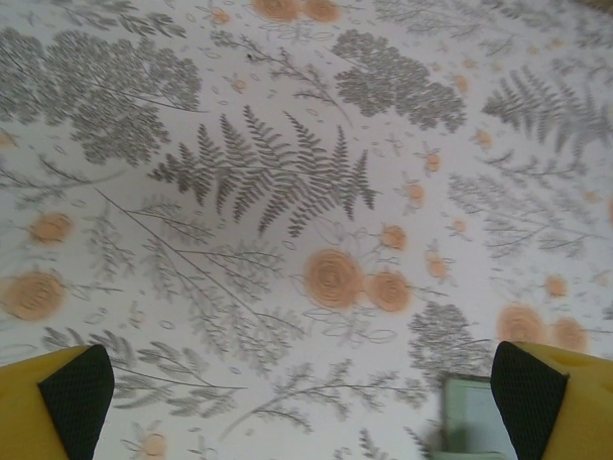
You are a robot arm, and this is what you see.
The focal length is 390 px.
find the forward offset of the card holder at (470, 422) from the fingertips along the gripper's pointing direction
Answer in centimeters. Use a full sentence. Moving straight along its axis, the tool tip reaches the level of the card holder at (470, 422) after 9.5 cm.
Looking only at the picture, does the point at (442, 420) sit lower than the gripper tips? Yes.
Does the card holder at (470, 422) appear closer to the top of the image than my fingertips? No.
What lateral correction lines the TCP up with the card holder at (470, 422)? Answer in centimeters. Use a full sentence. Relative to the jaws, the side-to-side position of the card holder at (470, 422) is 10.9 cm right.
